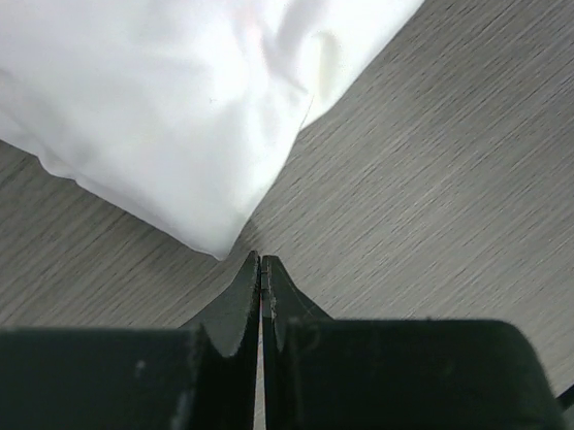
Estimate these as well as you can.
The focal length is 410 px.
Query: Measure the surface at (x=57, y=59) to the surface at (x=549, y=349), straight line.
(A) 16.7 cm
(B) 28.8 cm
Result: (B) 28.8 cm
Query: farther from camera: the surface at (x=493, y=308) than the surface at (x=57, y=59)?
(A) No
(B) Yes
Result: (B) Yes
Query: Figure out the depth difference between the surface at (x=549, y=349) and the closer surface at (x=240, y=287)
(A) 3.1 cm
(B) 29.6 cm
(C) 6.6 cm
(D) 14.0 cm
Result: (D) 14.0 cm
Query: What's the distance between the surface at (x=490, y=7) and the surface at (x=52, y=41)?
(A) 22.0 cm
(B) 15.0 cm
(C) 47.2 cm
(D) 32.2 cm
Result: (B) 15.0 cm
